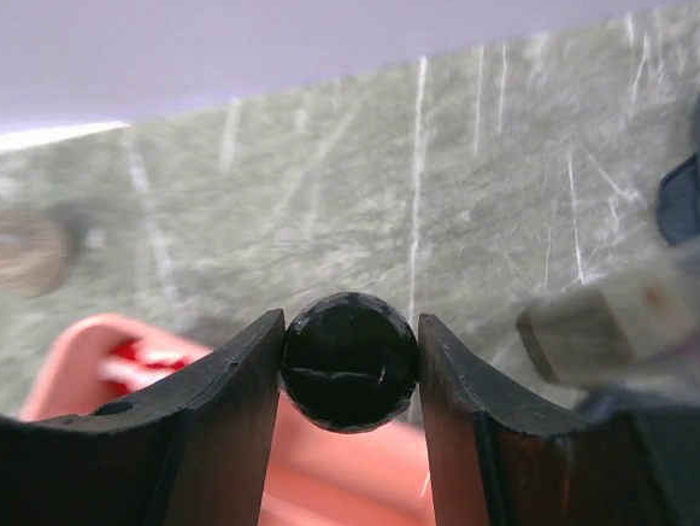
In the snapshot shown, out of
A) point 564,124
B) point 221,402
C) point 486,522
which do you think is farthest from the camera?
point 564,124

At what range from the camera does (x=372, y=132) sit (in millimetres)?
359

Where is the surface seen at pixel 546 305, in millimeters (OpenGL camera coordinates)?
(135, -29, -320)

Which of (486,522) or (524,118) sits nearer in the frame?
(486,522)

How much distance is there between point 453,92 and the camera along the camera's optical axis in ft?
1.177

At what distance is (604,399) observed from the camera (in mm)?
297

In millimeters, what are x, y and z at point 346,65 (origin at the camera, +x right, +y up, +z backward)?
(-3, 151, -364)

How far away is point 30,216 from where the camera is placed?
1.115 feet

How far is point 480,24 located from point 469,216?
0.141m

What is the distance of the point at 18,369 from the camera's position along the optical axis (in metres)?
0.352

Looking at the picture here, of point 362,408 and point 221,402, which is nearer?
point 221,402

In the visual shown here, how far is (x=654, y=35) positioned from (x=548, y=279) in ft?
0.689

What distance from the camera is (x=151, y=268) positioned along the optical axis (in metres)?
0.357

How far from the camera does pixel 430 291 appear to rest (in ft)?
1.090

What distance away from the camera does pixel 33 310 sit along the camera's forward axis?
36.0cm

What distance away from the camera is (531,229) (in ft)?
1.093

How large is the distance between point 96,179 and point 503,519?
15.58 inches

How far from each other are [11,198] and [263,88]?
0.217m

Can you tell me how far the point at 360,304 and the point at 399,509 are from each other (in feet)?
0.741

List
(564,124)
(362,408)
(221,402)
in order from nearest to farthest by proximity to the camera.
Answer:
1. (221,402)
2. (362,408)
3. (564,124)

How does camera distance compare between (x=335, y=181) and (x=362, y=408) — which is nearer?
(x=362, y=408)

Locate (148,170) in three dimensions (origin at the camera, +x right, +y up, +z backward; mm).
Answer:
(-156, 72, -372)

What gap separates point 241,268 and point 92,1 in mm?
184
